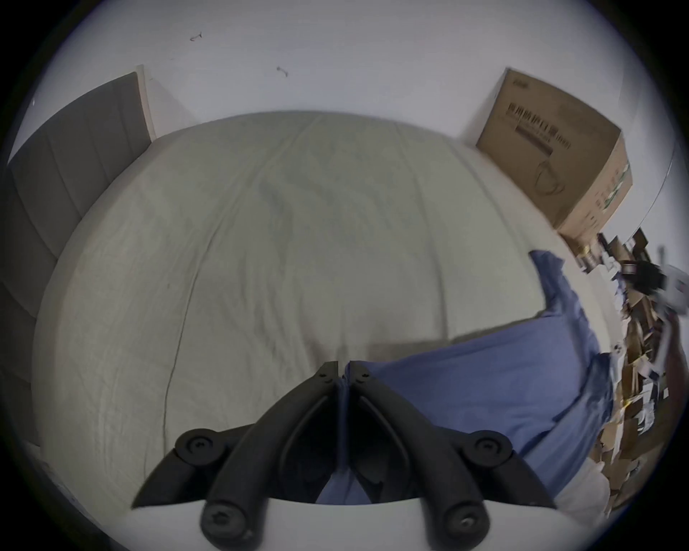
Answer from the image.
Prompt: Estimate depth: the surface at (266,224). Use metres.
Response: Around 0.225 m

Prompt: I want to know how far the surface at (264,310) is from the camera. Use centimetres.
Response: Around 16.9 cm

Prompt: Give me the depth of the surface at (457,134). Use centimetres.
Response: Around 71.2 cm

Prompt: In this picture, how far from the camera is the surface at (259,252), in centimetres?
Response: Around 20.2 cm

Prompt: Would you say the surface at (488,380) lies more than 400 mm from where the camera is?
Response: No

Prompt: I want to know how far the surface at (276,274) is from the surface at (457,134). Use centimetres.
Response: Around 103.9 cm

